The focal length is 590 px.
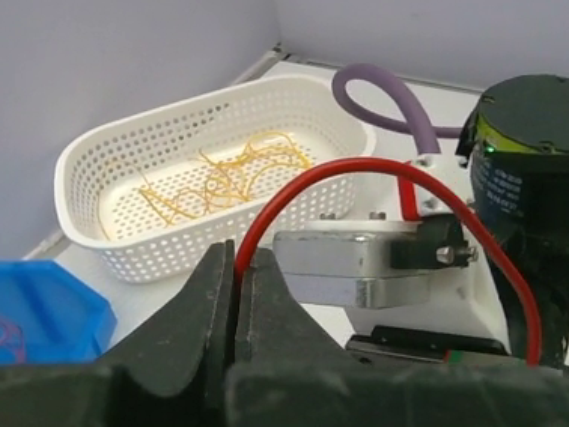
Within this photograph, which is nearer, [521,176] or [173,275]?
[521,176]

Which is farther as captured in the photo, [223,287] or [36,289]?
[36,289]

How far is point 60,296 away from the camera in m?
0.543

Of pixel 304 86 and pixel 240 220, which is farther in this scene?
pixel 304 86

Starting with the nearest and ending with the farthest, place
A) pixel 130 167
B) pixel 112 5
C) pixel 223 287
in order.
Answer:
pixel 223 287
pixel 112 5
pixel 130 167

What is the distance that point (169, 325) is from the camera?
92 millimetres

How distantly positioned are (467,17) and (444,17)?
34mm

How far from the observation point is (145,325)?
3.65 inches

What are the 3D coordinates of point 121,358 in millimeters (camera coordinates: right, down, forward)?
(-22, 19, 78)

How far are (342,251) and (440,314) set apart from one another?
0.159 feet

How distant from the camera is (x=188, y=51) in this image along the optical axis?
865mm

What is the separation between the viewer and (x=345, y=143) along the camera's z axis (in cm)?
72.7

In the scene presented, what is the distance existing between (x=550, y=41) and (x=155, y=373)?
0.872 meters

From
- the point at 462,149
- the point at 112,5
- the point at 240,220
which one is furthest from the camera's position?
the point at 112,5

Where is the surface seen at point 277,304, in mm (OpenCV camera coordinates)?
(-1, 15, 101)

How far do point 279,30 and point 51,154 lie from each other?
508 millimetres

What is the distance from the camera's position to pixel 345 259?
0.598ft

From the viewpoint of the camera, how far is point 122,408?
0.133ft

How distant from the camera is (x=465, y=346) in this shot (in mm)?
207

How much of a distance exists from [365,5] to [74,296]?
0.649 metres

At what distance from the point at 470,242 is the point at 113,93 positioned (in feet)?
2.172

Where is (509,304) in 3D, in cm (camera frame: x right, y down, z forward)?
(8.5, 3.4, 22.7)

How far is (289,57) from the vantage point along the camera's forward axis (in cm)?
102.9
